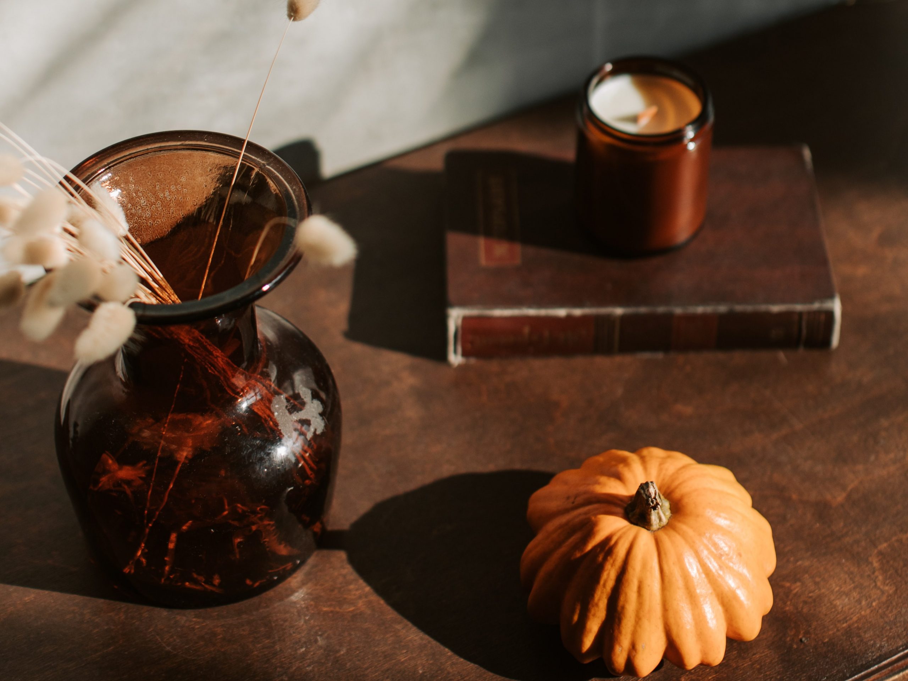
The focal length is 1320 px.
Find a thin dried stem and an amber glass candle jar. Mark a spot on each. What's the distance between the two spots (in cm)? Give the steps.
Thin dried stem: at (240, 161), depth ≈ 57.3 cm
Amber glass candle jar: at (643, 154), depth ≈ 69.1 cm
Gap across the image ≈ 19.3 cm
Depth gap = 69.1 - 57.3 = 11.8 cm
Distance = √(gap across the image² + depth gap²) = √(19.3² + 11.8²) = 22.6 cm
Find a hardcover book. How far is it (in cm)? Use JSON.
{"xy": [644, 295], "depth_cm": 72.8}
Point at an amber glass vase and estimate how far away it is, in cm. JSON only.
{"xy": [201, 386], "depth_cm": 57.9}
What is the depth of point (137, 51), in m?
0.74
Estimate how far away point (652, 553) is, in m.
0.60
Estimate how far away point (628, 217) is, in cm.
72.5
